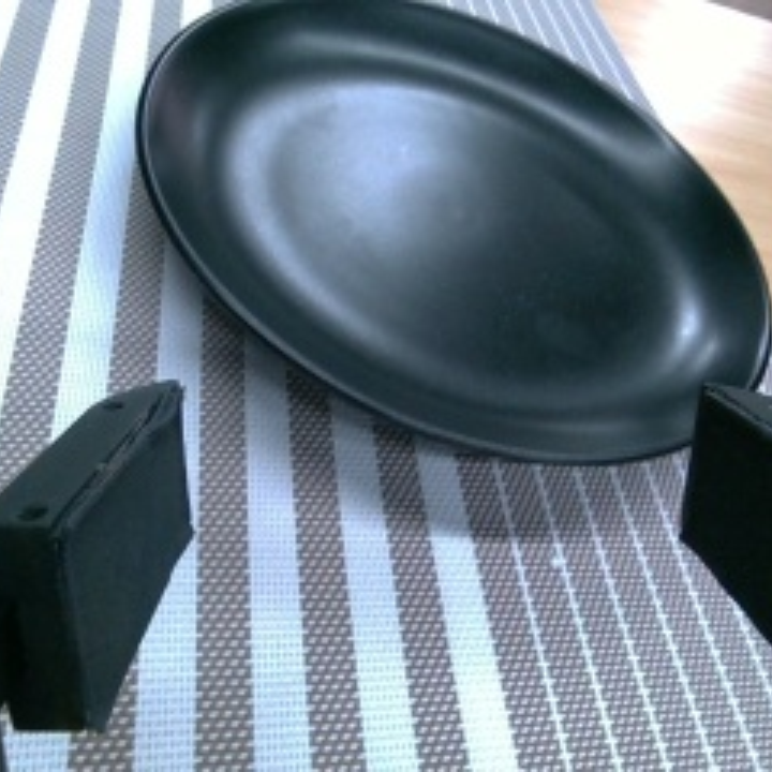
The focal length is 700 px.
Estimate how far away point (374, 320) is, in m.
0.21
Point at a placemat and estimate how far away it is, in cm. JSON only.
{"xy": [445, 609], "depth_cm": 16.5}
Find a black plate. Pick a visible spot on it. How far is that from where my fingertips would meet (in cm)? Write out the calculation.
Where the fingertips would meet: pixel (436, 432), depth ≈ 11.4 cm
Black plate: pixel (448, 223), depth ≈ 24.7 cm
Ahead = object depth − fingertip depth = 24.7 − 11.4 = 13.3 cm
Right of the fingertips ≈ 1.6 cm
Down from the fingertips ≈ -6.5 cm
Distance = √(ahead² + right² + down²) = √(13.3² + 1.6² + (-6.5)²) = 14.9 cm
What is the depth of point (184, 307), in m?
0.19
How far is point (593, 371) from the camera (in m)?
0.22
